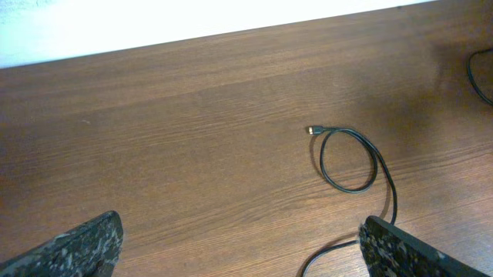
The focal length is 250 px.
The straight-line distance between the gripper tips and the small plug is 41 cm.
